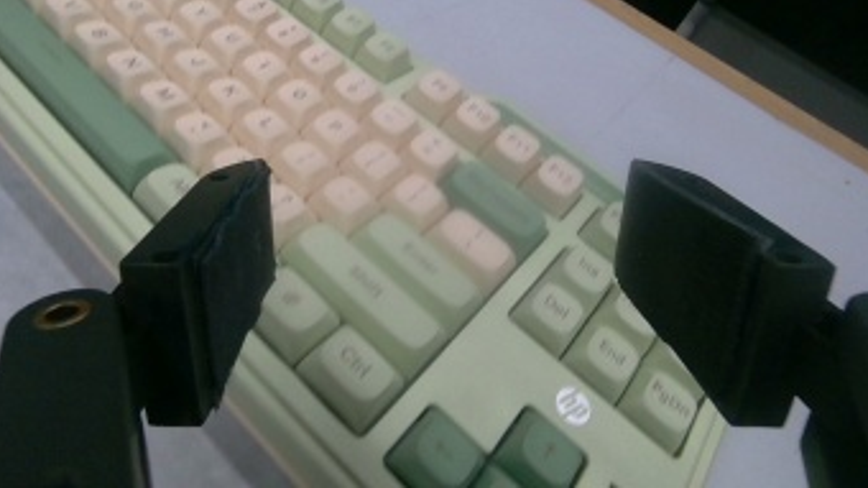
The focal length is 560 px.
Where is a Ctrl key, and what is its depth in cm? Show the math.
Location: (348, 374)
Endpoints: (319, 344), (382, 408)
Size in pixels = √((382 - 319)² + (408 - 344)²) = 90 px
Real size ≈ 2.2 cm
Distance from the camera = focal length × real size / size in pixels = 560 × 2.2 / 90 = 13.7 cm
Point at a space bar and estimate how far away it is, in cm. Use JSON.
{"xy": [108, 129], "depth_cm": 16.6}
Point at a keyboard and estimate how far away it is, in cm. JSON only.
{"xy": [154, 54], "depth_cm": 19.7}
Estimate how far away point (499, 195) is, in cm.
18.6
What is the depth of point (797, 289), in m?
0.067
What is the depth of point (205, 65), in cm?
19.5
